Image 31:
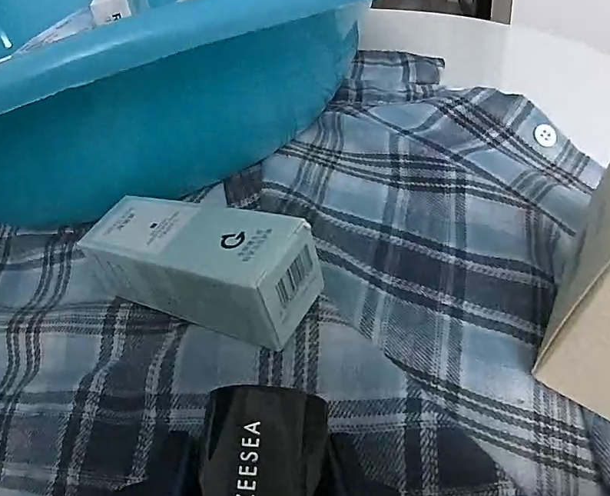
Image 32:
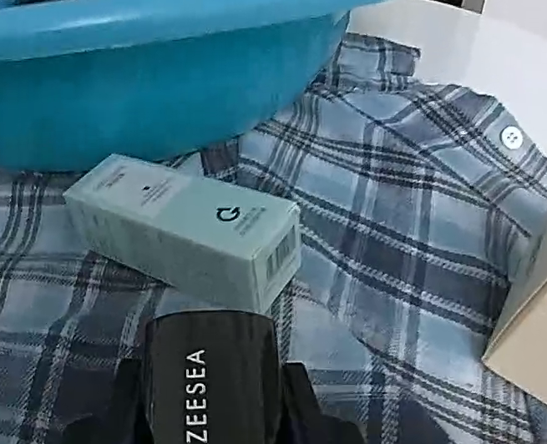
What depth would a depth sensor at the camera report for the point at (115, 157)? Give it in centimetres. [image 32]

18.3 centimetres.

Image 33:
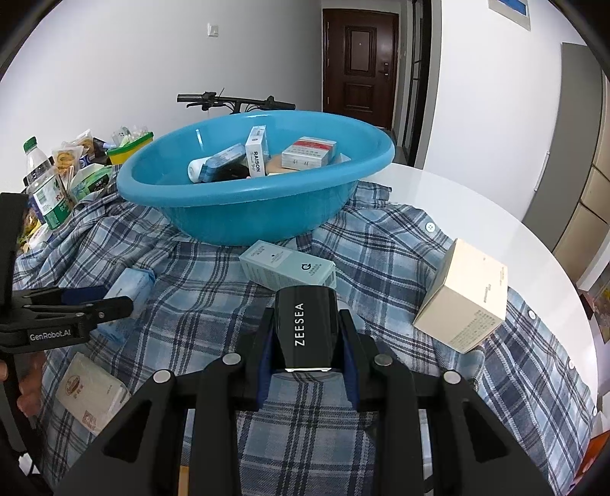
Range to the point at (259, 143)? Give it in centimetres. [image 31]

19.3 centimetres.

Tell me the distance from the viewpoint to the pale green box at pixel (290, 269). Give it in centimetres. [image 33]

17.2 centimetres.

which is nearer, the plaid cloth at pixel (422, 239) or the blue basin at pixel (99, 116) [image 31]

The blue basin.

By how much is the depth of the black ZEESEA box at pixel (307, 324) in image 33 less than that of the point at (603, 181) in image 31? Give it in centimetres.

3.1 centimetres.

